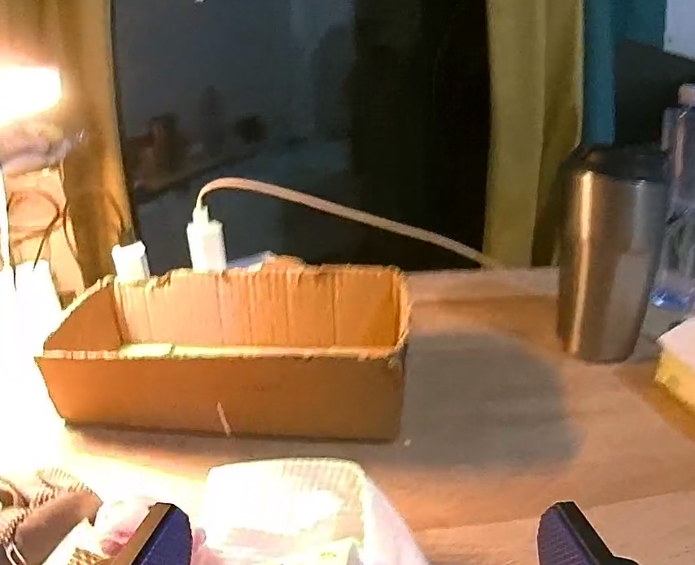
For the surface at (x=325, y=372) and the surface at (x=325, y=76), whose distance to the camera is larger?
the surface at (x=325, y=76)

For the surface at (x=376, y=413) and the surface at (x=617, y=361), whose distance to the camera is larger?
the surface at (x=617, y=361)

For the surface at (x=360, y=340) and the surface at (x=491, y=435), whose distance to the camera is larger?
the surface at (x=360, y=340)

